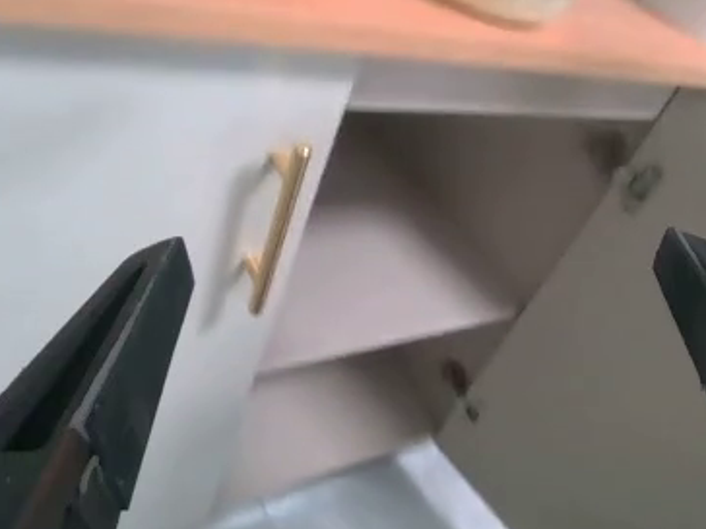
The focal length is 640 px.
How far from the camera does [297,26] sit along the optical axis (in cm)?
31.8

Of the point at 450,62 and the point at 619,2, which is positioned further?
the point at 619,2

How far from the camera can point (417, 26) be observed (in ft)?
1.205

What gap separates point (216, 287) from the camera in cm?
45.3

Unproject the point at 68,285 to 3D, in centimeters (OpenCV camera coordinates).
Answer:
(-16.9, 1.3, 38.1)

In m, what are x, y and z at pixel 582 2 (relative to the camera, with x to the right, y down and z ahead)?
(0.205, -0.233, 0.558)

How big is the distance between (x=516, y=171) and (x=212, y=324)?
0.459 meters

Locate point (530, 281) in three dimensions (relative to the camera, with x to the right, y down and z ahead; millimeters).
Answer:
(220, 22, 777)

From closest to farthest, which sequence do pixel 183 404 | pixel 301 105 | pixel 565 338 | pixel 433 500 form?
1. pixel 301 105
2. pixel 183 404
3. pixel 565 338
4. pixel 433 500

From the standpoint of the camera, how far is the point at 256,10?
30.3cm

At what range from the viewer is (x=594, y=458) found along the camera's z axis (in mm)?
733

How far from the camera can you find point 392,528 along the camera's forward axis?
943 mm

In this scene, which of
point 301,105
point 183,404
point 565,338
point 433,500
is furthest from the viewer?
point 433,500

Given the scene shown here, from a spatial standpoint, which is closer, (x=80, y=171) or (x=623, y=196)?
(x=80, y=171)

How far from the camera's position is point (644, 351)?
2.167 ft

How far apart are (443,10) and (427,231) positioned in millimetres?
478

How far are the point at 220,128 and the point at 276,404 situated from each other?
23.62 inches

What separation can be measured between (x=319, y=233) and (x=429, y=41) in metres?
0.436

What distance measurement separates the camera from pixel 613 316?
682 mm

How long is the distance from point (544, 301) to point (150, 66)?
1.877 feet

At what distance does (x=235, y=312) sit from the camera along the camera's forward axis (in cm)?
48.8

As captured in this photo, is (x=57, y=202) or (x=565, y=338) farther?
(x=565, y=338)

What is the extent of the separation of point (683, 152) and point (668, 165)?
19 mm
